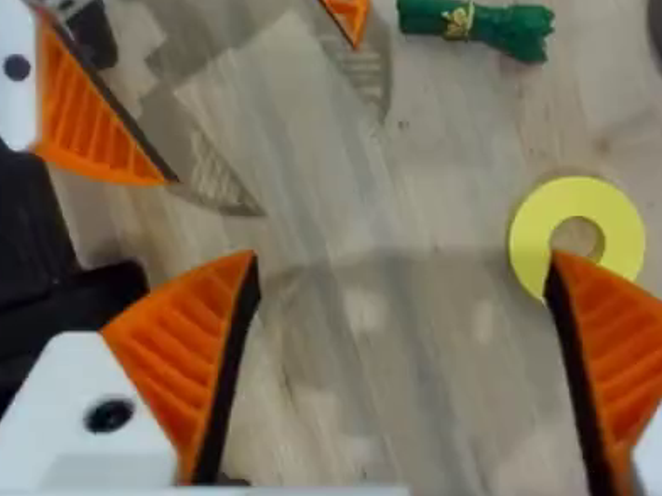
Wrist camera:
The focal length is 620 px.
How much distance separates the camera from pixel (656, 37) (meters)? 0.388 meters
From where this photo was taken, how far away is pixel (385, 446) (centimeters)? 42.5 centimeters
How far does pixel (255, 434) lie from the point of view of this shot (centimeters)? 43.4 centimeters
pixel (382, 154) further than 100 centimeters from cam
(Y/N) N
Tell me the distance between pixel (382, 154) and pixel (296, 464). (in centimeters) 22.3 centimeters
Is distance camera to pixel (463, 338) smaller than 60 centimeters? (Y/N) Y
